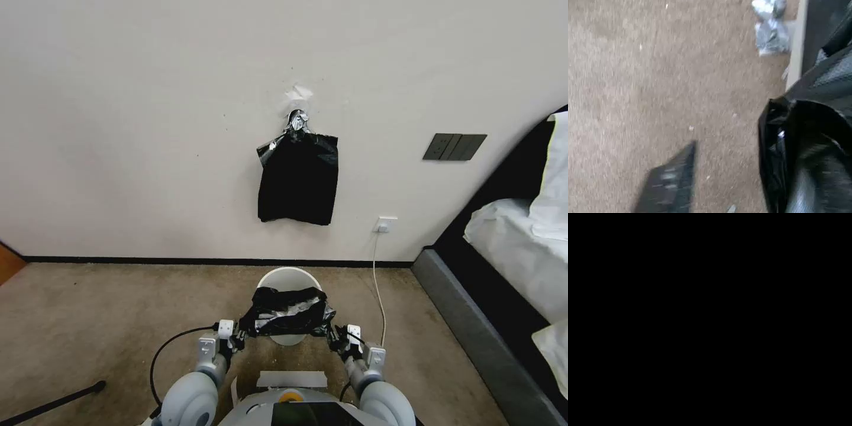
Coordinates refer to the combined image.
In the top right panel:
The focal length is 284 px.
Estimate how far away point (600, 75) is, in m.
0.462
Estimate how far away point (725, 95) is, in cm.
45.5
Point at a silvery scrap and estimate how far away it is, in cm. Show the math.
Position in the image: (769, 24)
Endpoints: (755, 25), (783, 22)
Span in pixels = √((783 − 755)² + (25 − 22)²) = 28 px
Physical span ≈ 5.2 cm
Distance = focal length × physical span ÷ span in pixels = 284 × 5.2 ÷ 28 = 52.7 cm
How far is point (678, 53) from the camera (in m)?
0.481
